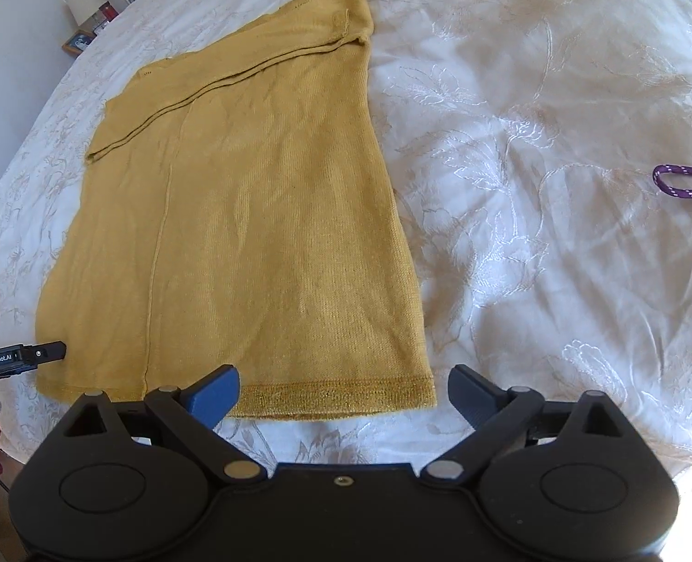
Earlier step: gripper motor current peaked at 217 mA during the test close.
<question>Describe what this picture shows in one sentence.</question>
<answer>A black gripper is in front of a mustard-yellow knitted garment laid out on a pale embroidered bedspread, with a purple loop off to the right.</answer>
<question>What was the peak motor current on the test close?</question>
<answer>It peaked at 217 mA.</answer>
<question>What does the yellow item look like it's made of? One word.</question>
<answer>Knit</answer>
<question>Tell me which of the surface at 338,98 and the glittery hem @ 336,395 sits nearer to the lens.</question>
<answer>The glittery hem @ 336,395 is closest.</answer>
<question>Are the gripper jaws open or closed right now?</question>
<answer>Open, spread apart</answer>
